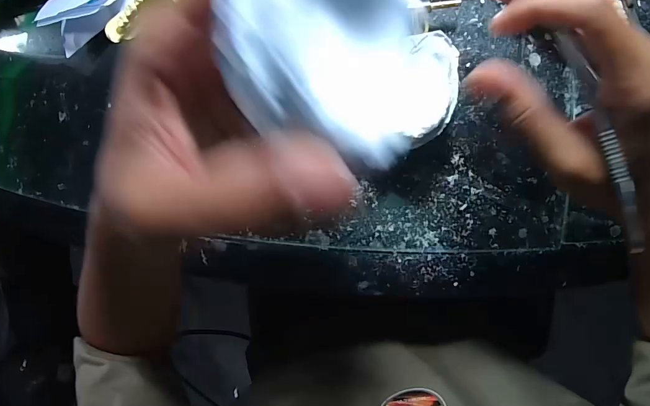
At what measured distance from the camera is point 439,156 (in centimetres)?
23.0

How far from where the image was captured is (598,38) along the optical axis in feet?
0.32

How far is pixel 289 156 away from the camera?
0.273 feet

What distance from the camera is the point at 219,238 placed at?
10.31 inches

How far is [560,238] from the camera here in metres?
0.23

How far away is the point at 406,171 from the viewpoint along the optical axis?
9.25 inches

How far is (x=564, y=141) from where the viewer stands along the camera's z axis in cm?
13.1

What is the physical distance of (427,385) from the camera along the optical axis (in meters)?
0.26

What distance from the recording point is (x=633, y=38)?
3.68 inches
